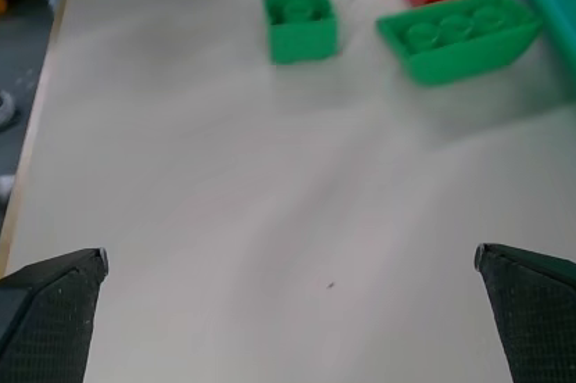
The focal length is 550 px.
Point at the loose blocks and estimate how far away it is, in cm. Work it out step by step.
Position in the image: (301, 22)
Edges: (268, 28), (337, 20)
Apparent size = √((337 - 268)² + (28 - 20)²) = 69 px
True size ≈ 3.0 cm
Distance from the camera = focal length × true size / apparent size = 550 × 3.0 / 69 = 23.9 cm
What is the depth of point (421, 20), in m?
0.23
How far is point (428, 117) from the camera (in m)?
0.23
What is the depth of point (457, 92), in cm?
23.4
